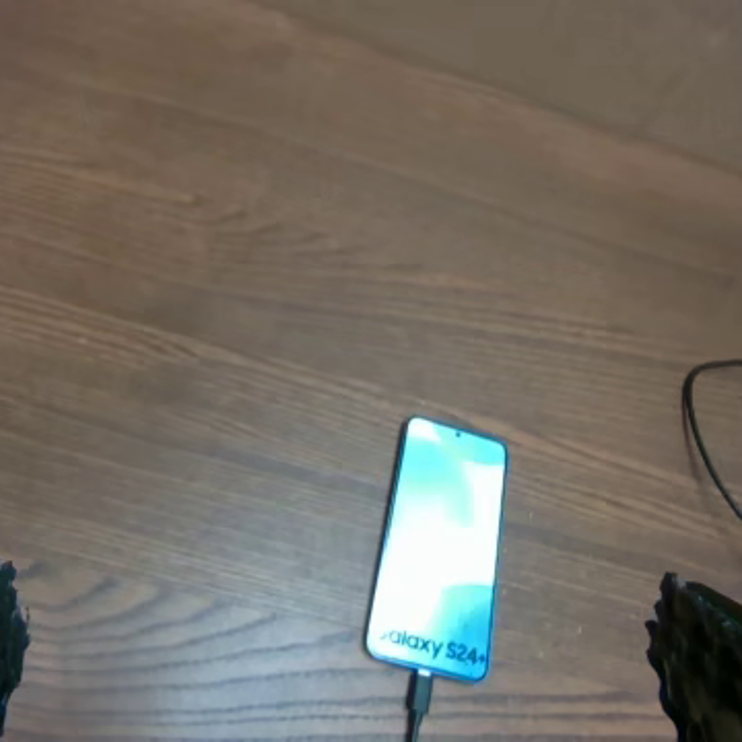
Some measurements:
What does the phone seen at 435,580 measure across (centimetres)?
7.4 centimetres
